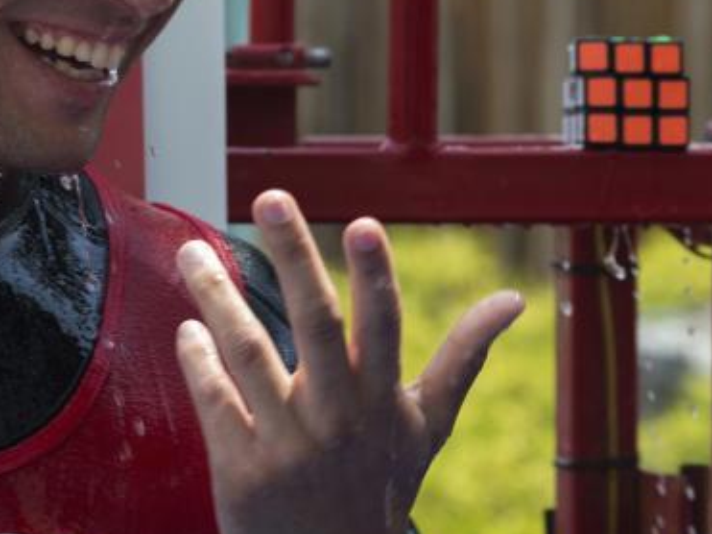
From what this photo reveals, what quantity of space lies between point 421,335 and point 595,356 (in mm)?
4522

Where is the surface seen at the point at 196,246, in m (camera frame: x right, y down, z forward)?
(-0.09, -0.01, 3.27)

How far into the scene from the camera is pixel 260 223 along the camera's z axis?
3.10 meters

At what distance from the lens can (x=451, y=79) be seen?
14012 mm

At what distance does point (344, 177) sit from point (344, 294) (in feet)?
19.9

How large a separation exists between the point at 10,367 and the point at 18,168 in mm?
157

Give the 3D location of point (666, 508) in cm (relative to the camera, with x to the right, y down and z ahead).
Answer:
(31, 24, 565)

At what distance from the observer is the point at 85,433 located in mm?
3597

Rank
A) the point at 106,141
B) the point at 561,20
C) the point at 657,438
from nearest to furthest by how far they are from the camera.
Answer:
the point at 106,141 → the point at 657,438 → the point at 561,20

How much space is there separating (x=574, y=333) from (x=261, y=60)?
33.9 inches

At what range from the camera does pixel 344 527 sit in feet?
10.5

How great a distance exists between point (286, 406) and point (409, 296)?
8.86 metres

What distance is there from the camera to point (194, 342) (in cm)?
314

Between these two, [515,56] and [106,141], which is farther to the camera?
[515,56]

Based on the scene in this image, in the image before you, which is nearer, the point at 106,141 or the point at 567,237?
the point at 106,141

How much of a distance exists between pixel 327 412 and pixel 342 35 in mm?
10747

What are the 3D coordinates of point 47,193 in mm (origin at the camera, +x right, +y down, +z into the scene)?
(-213, -51, 3852)

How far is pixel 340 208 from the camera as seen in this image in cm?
510

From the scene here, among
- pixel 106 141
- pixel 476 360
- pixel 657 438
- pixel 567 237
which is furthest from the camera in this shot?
pixel 657 438

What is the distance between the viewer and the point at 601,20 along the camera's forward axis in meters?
14.0

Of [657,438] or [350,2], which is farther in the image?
[350,2]

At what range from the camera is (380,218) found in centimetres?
503

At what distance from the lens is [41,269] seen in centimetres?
375
